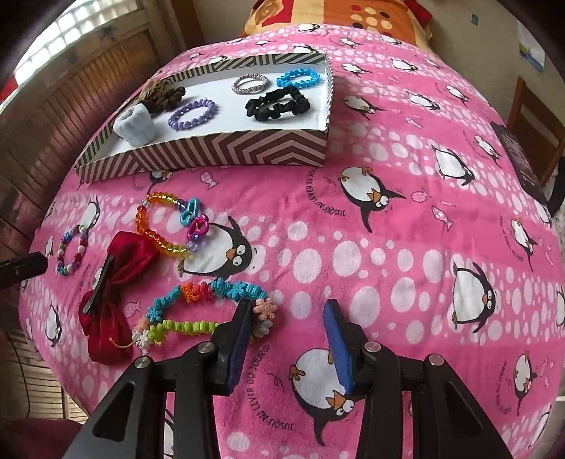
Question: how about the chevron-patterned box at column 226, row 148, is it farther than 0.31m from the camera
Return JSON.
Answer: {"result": false}

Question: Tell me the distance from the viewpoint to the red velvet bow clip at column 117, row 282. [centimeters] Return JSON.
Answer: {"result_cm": 12.6}

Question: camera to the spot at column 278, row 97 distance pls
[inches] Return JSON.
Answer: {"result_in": 8.2}

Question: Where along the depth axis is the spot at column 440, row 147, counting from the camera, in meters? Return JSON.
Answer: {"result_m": 0.172}

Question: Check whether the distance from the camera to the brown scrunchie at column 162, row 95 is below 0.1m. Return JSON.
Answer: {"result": false}

